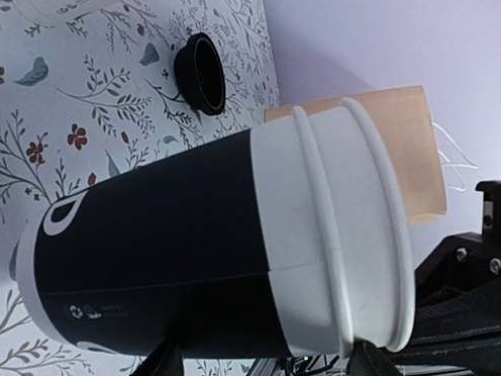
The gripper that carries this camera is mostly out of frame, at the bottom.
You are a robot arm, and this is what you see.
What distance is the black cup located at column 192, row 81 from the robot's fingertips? 27.7 cm.
